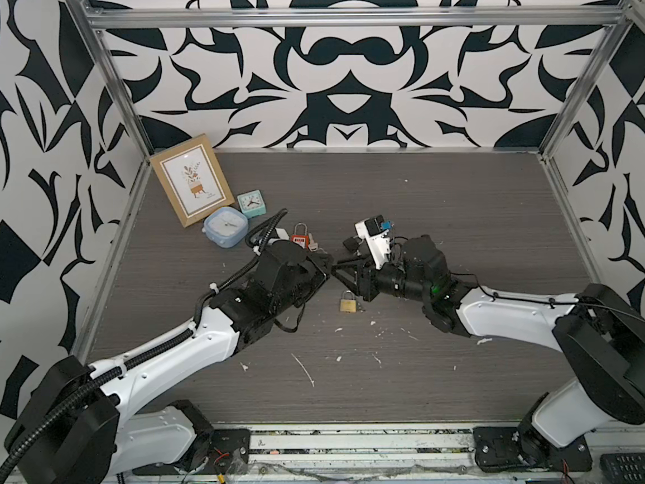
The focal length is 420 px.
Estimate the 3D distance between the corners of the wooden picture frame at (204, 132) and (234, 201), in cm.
19.0
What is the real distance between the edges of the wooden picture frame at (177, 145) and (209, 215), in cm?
19.1
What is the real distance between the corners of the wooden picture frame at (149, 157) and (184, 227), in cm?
19.0
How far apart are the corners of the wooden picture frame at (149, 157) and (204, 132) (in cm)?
13.9
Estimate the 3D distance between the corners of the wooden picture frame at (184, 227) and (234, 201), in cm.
13.8
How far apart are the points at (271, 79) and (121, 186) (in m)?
0.504
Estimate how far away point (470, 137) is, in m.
1.265
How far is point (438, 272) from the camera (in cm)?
68.4
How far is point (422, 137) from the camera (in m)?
1.262
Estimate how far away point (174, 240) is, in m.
1.037
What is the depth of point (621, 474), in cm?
71.9
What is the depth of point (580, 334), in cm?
46.8
